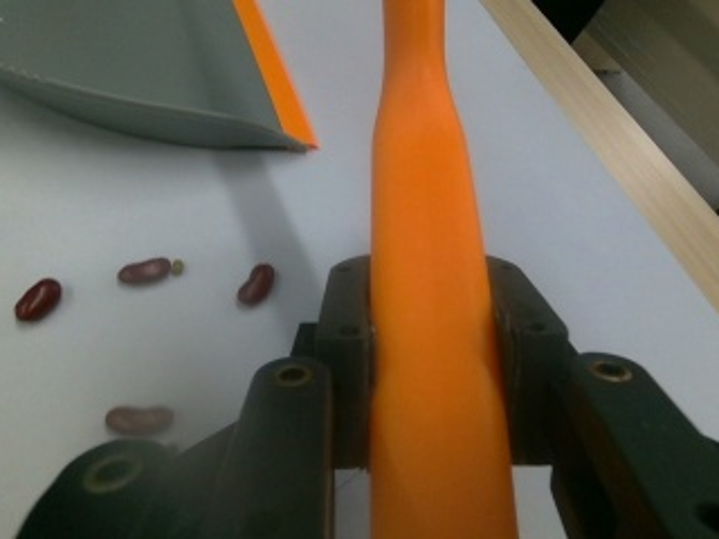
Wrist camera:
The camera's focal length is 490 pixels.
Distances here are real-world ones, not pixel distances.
As the crow flies, pixel (681, 358) to pixel (529, 111) is 15.8 cm.
Looking through the camera, pixel (681, 358) is about 20.3 cm away.
The vector from pixel (286, 340) to pixel (108, 362) has a length of 5.3 cm.
The distance between the lens and pixel (288, 326) is 16.7 cm.
Of pixel (317, 158) and pixel (286, 340), the one with the larger depth is pixel (317, 158).
